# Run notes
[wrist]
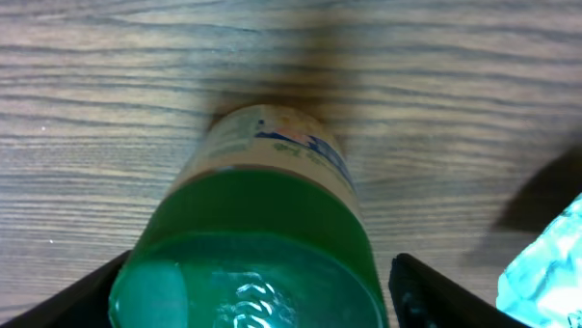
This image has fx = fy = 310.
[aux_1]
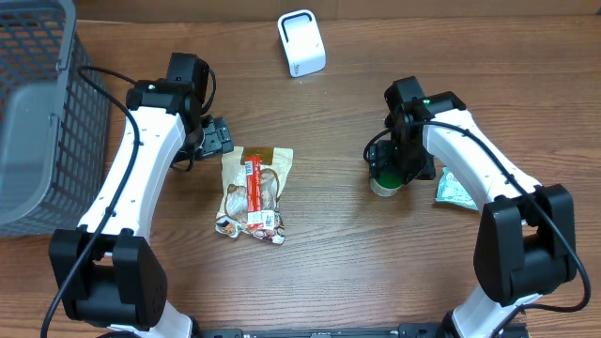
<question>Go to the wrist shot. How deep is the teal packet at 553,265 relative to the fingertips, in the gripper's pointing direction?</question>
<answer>2.4 centimetres</answer>
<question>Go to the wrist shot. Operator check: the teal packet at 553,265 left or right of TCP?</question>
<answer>right</answer>
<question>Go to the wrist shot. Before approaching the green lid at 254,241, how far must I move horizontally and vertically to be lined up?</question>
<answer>left 0.3 centimetres, up 2.6 centimetres</answer>
